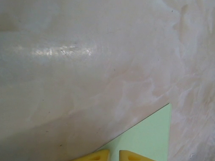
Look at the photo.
The gripper must shift which way to line up with the sheet near (149, 136), left or right?
Answer: Right
Camera-to-sheet near (149, 136) range? A rough figure will do.
Answer: Approximately 12 cm
